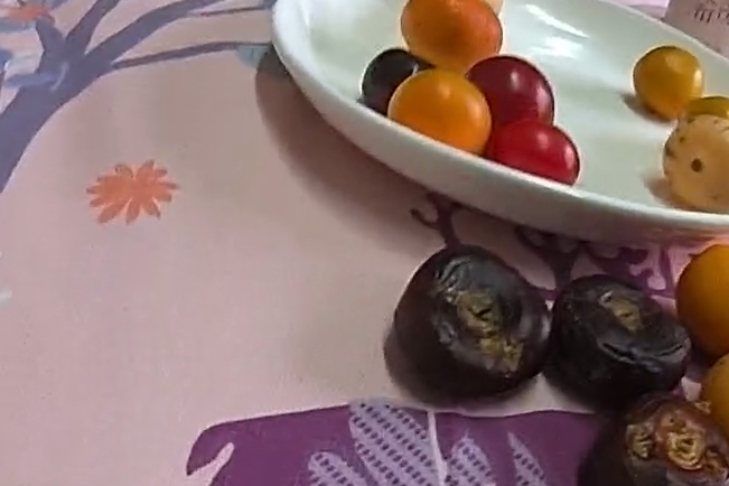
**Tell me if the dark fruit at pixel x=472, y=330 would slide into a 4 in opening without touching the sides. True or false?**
True.

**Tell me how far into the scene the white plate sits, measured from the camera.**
About 12 in.

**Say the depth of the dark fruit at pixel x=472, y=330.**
About 7 in.

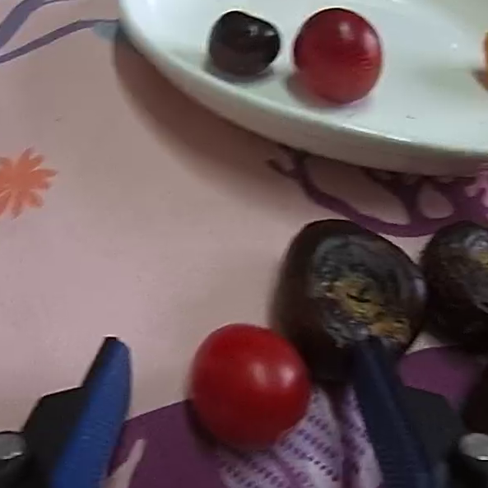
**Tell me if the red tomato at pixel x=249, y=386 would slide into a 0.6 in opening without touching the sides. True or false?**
False.

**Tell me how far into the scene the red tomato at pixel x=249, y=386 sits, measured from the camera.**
About 4 in.

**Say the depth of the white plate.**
About 8 in.

